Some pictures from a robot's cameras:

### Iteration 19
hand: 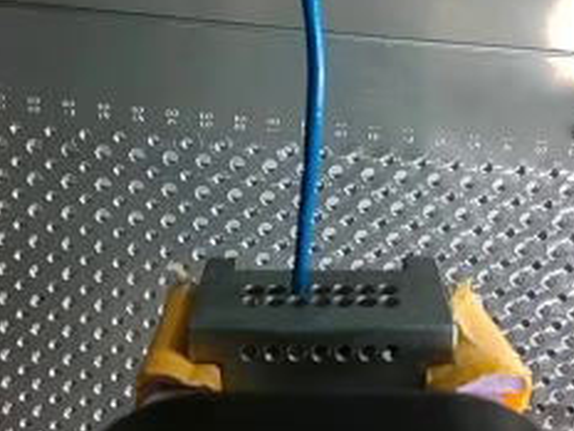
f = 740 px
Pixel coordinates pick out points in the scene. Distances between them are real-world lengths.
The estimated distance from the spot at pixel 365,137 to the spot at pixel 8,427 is 30.7 centimeters.

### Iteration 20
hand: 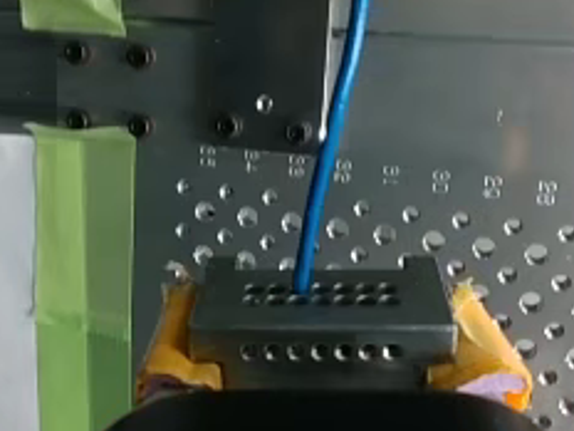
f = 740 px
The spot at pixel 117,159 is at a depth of 33.3 centimeters.
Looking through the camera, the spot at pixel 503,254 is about 29.2 centimeters away.
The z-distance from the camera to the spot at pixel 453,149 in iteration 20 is 28.9 centimeters.
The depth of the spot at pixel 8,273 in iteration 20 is 36.4 centimeters.

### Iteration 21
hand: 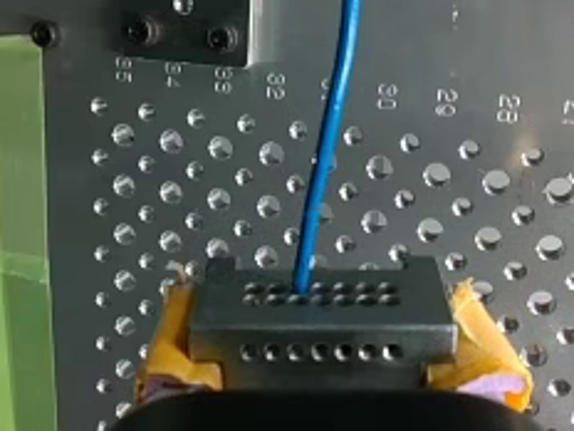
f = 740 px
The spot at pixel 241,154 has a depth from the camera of 27.4 centimeters.

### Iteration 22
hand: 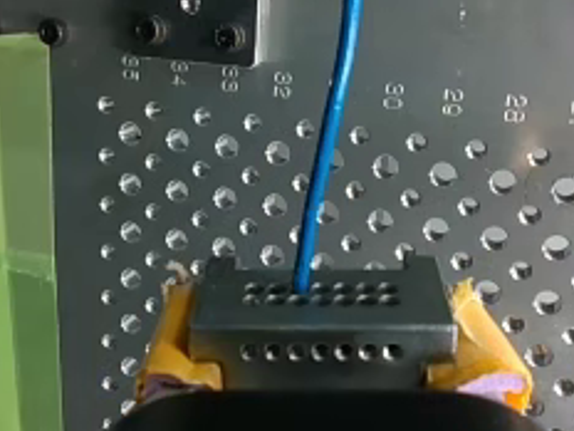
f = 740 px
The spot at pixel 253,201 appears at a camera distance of 27.9 centimeters.
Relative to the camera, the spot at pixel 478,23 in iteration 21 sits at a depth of 23.6 centimeters.
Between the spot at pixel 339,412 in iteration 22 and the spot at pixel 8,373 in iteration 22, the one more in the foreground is the spot at pixel 339,412 in iteration 22.
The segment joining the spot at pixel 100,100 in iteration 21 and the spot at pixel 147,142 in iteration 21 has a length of 2.4 centimeters.
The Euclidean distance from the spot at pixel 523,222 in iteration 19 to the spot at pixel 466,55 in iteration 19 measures 11.0 centimeters.
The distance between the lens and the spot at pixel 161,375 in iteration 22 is 11.2 centimeters.
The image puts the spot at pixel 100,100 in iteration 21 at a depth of 28.6 centimeters.
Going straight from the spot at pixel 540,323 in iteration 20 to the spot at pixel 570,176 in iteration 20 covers 5.9 centimeters.
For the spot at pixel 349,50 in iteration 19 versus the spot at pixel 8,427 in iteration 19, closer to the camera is the spot at pixel 349,50 in iteration 19.
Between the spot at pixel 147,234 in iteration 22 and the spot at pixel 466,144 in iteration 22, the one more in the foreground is the spot at pixel 466,144 in iteration 22.
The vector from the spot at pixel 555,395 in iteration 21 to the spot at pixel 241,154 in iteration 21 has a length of 14.1 centimeters.
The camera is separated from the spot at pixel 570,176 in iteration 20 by 27.9 centimeters.
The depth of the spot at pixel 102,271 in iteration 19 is 47.4 centimeters.
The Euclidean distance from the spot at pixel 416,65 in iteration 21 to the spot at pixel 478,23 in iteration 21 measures 2.4 centimeters.
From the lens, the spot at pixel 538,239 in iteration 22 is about 25.0 centimeters away.
